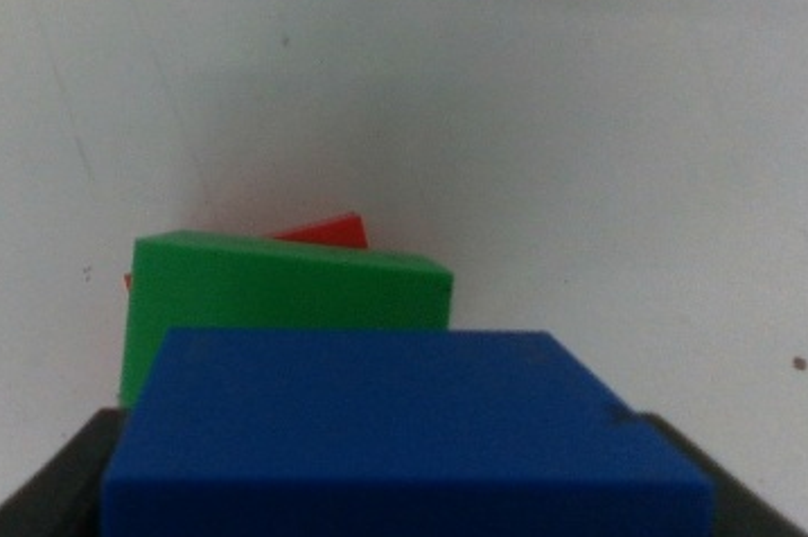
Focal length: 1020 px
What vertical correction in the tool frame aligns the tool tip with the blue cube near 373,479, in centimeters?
0.2 up
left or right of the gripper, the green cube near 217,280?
left
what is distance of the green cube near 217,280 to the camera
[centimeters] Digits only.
18.7
